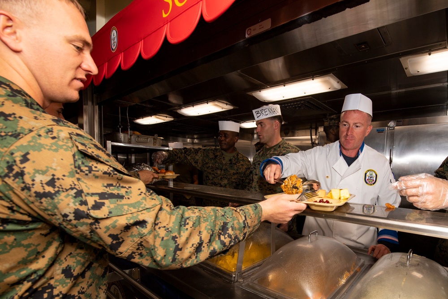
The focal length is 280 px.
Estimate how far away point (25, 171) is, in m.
0.68
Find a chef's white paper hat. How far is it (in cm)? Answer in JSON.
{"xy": [357, 103], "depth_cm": 163.1}
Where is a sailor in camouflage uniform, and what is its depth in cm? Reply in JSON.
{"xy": [269, 150], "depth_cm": 234.9}
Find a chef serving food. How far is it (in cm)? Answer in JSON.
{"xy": [347, 175], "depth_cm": 164.4}
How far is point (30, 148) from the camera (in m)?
0.69
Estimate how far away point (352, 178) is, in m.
1.63
